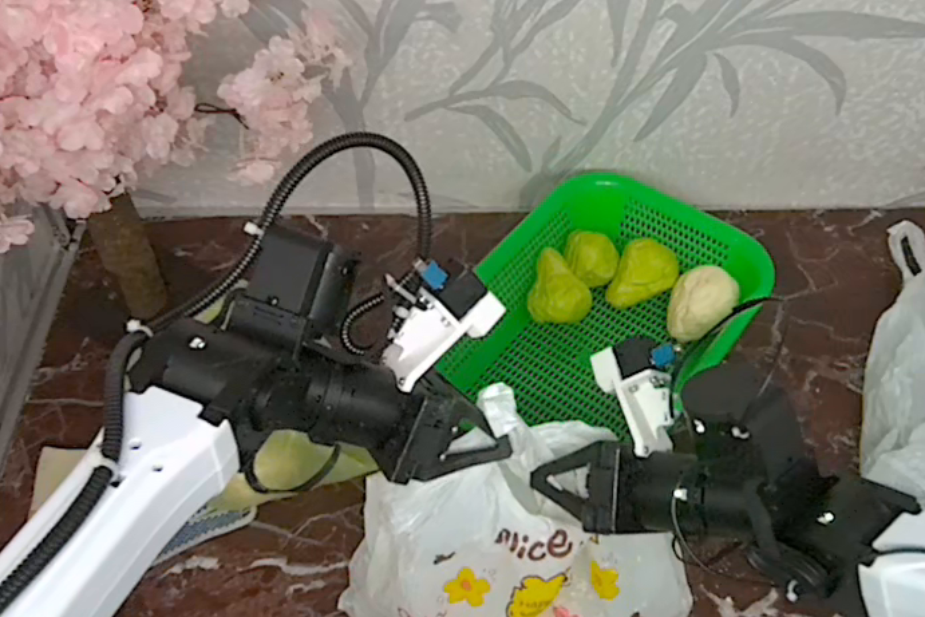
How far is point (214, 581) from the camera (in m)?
0.93
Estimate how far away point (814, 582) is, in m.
0.60
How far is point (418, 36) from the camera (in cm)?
108.7
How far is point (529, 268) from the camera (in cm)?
111.2
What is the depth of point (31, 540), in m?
0.47
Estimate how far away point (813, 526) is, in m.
0.61
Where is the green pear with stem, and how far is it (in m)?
(556, 297), 1.071 m
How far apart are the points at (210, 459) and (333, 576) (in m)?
0.45
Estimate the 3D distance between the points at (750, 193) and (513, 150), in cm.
31.3
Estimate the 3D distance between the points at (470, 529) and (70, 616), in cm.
34.1
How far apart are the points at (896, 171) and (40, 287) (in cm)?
107.9
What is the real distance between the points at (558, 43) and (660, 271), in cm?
27.7
